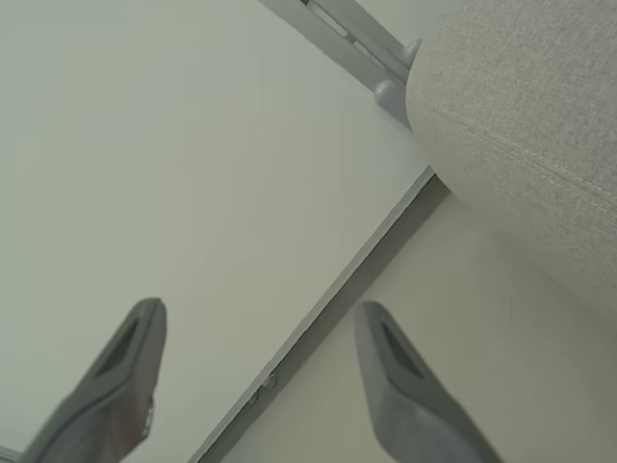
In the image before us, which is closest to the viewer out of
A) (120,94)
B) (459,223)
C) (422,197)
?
(120,94)

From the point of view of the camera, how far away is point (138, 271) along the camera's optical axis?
0.78 m

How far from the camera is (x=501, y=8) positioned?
36.3 cm

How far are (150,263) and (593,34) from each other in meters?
0.67

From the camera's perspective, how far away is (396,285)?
2.834 ft

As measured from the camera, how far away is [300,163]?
78.1 centimetres

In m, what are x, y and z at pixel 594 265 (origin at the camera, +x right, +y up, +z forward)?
(0.152, -0.019, 0.271)

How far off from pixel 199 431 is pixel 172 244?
438 millimetres

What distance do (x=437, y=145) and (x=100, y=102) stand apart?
48.9 centimetres

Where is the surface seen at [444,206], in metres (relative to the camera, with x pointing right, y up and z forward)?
(0.236, 0.041, 0.872)

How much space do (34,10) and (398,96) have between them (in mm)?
534

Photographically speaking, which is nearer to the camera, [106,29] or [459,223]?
[106,29]

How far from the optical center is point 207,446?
968mm

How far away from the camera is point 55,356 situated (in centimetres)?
80.2

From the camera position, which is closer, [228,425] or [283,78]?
[283,78]

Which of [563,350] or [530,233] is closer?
[530,233]

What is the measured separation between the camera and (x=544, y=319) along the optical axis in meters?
0.61

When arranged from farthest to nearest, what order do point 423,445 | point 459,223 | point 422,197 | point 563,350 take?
point 422,197 > point 459,223 > point 563,350 > point 423,445

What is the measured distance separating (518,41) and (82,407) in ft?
1.13

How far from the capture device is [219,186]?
76.3 cm

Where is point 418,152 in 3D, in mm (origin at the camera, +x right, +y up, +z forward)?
(179, 127, 822)

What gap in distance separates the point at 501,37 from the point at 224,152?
473 mm

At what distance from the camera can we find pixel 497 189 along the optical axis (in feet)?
1.15
